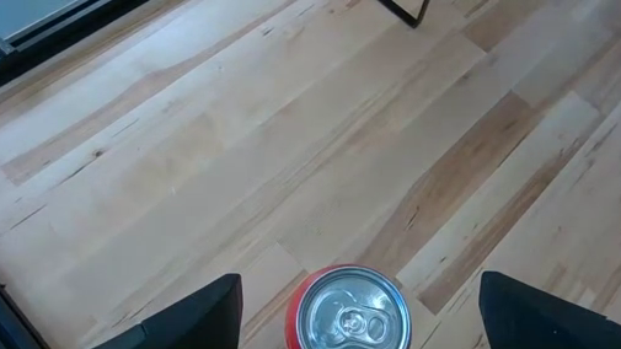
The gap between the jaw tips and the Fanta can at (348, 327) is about 8.2 centimetres.
